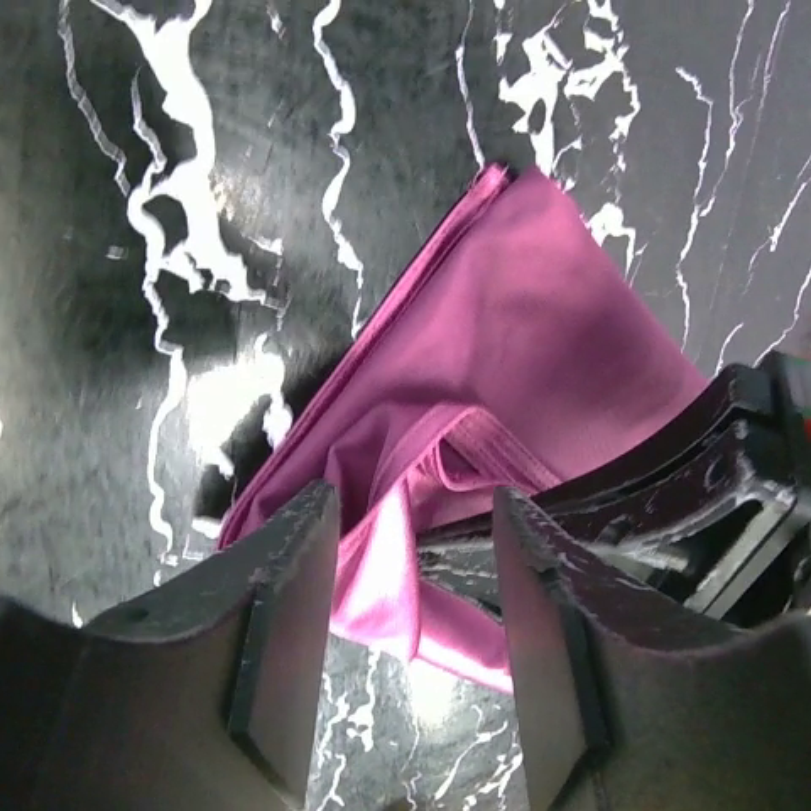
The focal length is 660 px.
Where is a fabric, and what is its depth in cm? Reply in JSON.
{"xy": [511, 364], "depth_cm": 21.3}
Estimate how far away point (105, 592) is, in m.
0.19
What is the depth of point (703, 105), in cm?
21.5
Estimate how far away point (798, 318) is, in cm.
29.1
